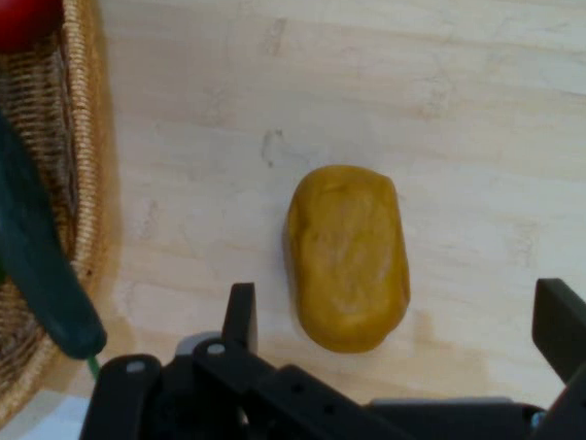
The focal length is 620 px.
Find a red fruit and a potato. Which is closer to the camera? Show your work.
Red fruit: pixel (3, 2), depth ≈ 33.2 cm
Potato: pixel (344, 231), depth ≈ 29.1 cm
Depths: 29.1 < 33.2
Answer: potato
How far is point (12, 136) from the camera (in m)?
0.318
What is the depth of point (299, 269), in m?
0.293
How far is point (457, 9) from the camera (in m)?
0.355
